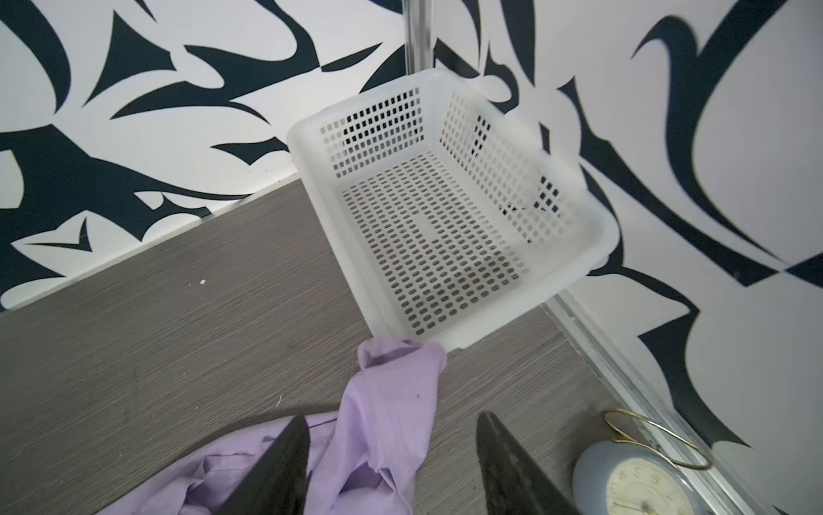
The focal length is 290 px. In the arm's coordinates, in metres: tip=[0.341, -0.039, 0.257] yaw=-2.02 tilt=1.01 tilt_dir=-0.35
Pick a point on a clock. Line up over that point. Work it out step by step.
Clock: at (637, 481)
Going straight down, the gripper lands at: (429, 436)
Error right in the image ≈ 0.165 m
Error up in the image ≈ -0.031 m
Image right, in the arm's axes = (cos(yaw), sin(yaw)) = (cos(-2.02), sin(-2.02)) = (-0.434, -0.901)
Image up, in the arm's axes = (-sin(yaw), cos(yaw)) = (0.901, -0.434)
Move = error right × image right + error up × image up = 0.165 × (-0.434, -0.901) + (-0.031) × (0.901, -0.434) = (-0.100, -0.135) m
New position = tip + move = (0.341, -0.039) + (-0.100, -0.135) = (0.241, -0.174) m
Length of the move = √((-0.100)² + (-0.135)²) = 0.168 m
Already lined up (within 0.02 m)? 0.168 ≥ 0.02, so no
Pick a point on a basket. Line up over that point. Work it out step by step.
Basket: at (373, 134)
Going straight down, the gripper lands at: (429, 436)
Error right in the image ≈ -0.055 m
Error up in the image ≈ 0.384 m
Image right, in the arm's axes = (cos(yaw), sin(yaw)) = (cos(-2.02), sin(-2.02)) = (-0.434, -0.901)
Image up, in the arm's axes = (-sin(yaw), cos(yaw)) = (0.901, -0.434)
Move = error right × image right + error up × image up = -0.055 × (-0.434, -0.901) + 0.384 × (0.901, -0.434) = (0.370, -0.117) m
New position = tip + move = (0.341, -0.039) + (0.370, -0.117) = (0.711, -0.156) m
Length of the move = √(0.370² + (-0.117)²) = 0.388 m
Already lined up (within 0.02 m)? 0.388 ≥ 0.02, so no
